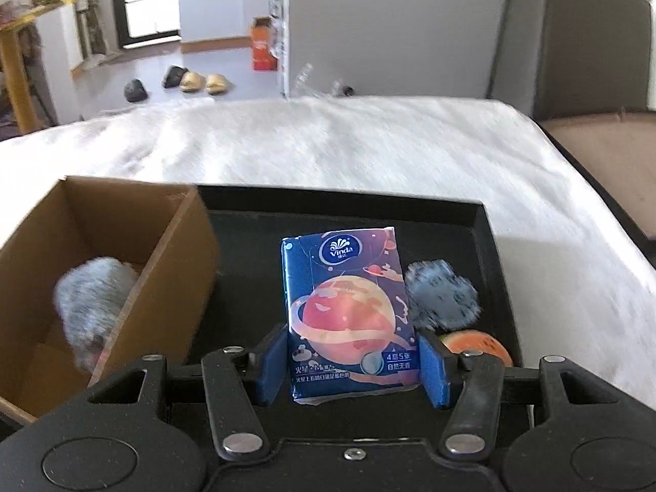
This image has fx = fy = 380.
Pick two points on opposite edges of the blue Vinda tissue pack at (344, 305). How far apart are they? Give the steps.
Real span ≈ 5.7 cm
Endpoints: (334, 231), (358, 395)
Apparent span = √((358 − 334)² + (395 − 231)²) = 166 px
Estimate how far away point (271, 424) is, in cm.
21.5
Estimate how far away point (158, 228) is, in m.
0.263
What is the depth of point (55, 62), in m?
1.093
